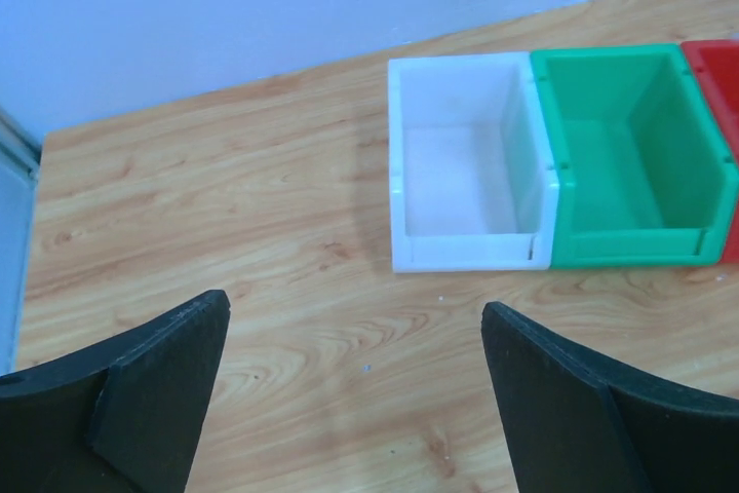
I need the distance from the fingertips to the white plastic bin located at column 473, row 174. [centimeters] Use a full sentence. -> From the fingertips, the distance to the white plastic bin located at column 473, row 174 comes to 30.3 cm.
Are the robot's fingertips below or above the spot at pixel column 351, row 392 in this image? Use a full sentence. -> In the image, the robot's fingertips are above the spot at pixel column 351, row 392.
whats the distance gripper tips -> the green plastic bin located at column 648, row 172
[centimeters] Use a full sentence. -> Measured at the fingertips, my distance to the green plastic bin located at column 648, row 172 is 37.0 cm.
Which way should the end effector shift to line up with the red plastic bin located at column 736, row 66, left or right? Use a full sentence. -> In this image, the red plastic bin located at column 736, row 66 sits on the gripper's right.
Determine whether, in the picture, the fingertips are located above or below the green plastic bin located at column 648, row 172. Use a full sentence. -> The fingertips appear below the green plastic bin located at column 648, row 172 in the picture.
